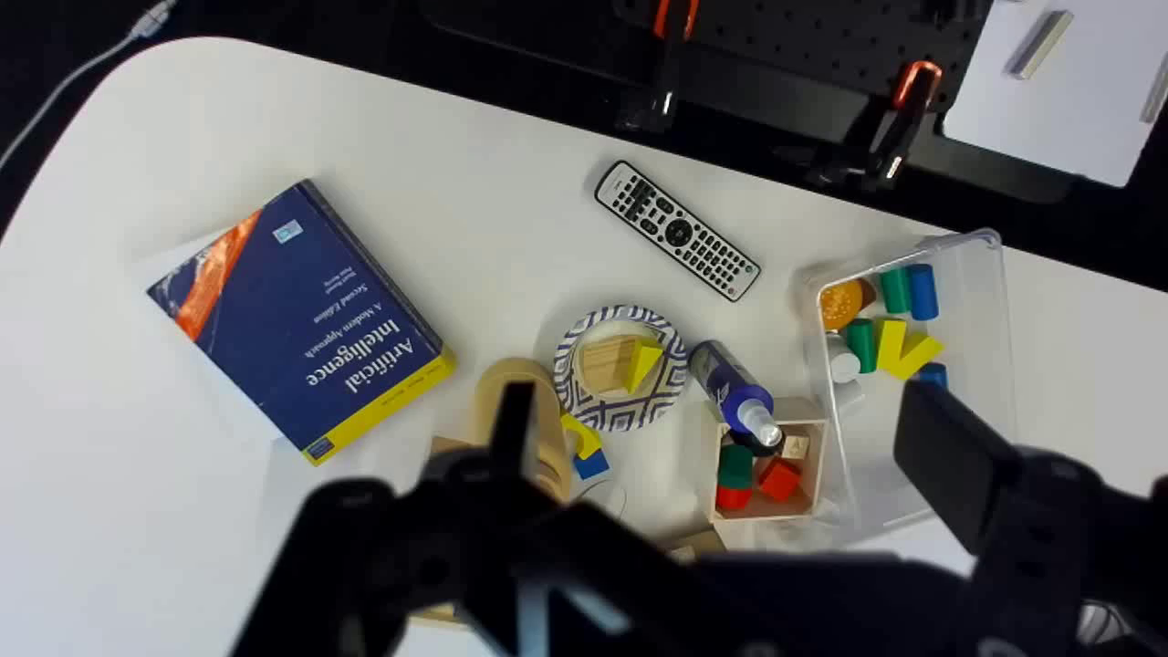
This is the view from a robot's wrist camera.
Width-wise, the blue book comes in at 9in.
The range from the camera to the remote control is 28in.
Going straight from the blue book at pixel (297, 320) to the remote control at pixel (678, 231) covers 16in.
